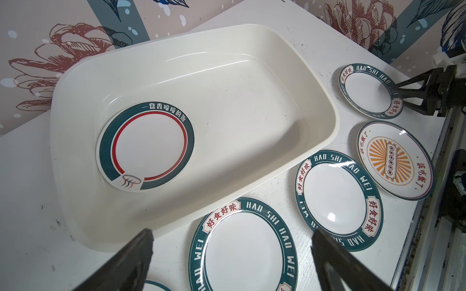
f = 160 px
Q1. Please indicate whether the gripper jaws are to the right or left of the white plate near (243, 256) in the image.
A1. Left.

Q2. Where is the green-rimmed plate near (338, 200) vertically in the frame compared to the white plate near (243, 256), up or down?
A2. Up.

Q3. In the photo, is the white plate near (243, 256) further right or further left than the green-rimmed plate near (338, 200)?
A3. Left.

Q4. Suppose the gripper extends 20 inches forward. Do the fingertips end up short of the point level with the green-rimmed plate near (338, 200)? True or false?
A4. False.

